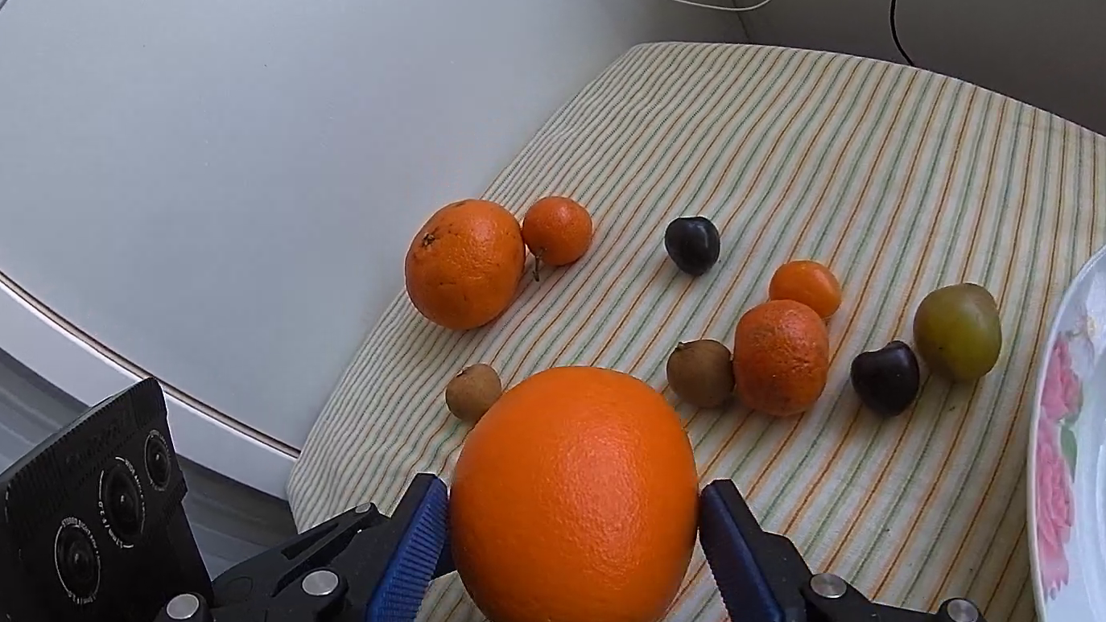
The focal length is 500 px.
From the image, the width of the small mandarin at (557, 231) is estimated at 4cm.
Measured from the camera, the farther of the big rough-skinned orange at (464, 263) and the medium mandarin at (782, 356) is the big rough-skinned orange.
Checking the cloth at (846, 117) against the greenish-yellow plum at (957, 330), the farther from the camera turns out to be the cloth.
